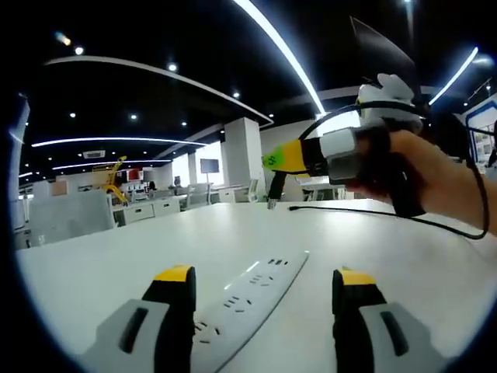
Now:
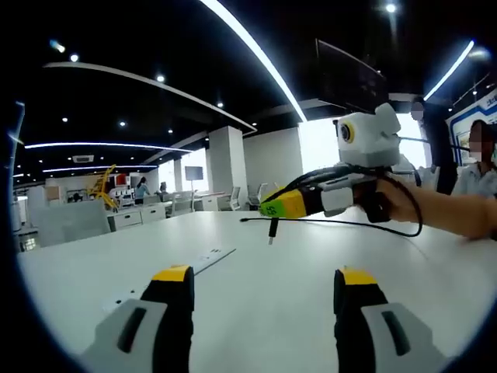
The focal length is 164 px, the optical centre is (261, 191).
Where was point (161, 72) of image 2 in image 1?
[173, 61]
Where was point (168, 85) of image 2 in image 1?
[180, 75]
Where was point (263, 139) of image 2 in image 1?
[280, 131]
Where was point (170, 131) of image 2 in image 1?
[184, 124]
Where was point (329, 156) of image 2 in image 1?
hidden
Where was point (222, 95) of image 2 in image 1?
[237, 84]
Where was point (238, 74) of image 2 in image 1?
[254, 63]
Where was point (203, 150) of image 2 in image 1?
[218, 143]
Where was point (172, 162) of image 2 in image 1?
[186, 155]
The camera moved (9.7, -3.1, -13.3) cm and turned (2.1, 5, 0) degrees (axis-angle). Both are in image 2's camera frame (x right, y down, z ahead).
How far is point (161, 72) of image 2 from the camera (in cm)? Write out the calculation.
Same point in image 1: (173, 61)
Lens distortion: too large to triangulate
Depth by eye ≈ 180.7 cm
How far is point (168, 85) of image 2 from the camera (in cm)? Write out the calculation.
Same point in image 1: (180, 75)
Lens distortion: too large to triangulate
Depth by eye ≈ 200.8 cm
